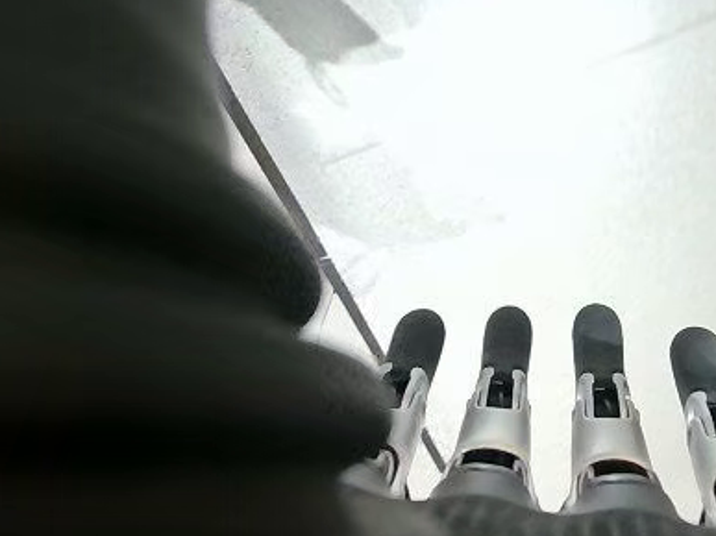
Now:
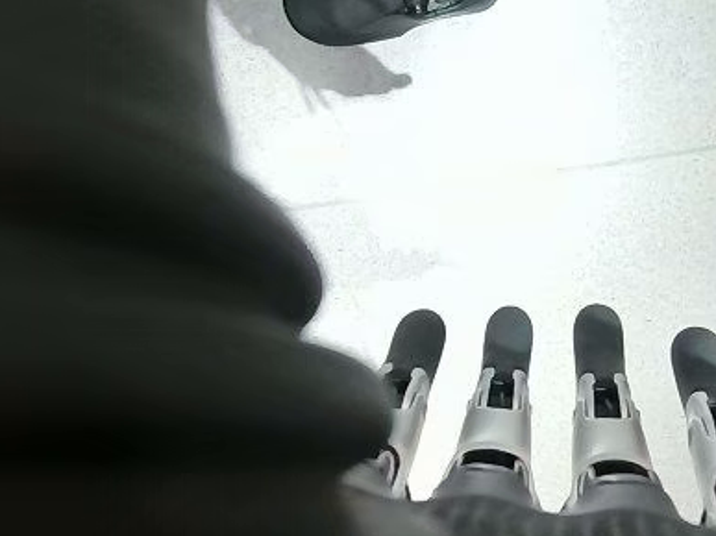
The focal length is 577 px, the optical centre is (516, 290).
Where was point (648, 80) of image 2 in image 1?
out of view
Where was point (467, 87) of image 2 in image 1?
out of view
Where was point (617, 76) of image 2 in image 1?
out of view
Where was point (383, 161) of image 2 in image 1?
[423, 88]
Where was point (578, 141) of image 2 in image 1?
[614, 23]
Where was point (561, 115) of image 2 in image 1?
out of view
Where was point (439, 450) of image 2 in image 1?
hidden
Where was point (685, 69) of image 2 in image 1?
out of view
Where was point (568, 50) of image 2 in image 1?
out of view
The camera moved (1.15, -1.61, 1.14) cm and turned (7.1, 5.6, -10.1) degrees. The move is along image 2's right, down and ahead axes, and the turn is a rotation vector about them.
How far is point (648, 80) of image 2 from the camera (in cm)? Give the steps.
Same point in image 1: out of view, so can't triangulate
Depth: about 53.7 cm
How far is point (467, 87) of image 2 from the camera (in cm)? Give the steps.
Same point in image 1: out of view, so can't triangulate
Depth: about 51.4 cm
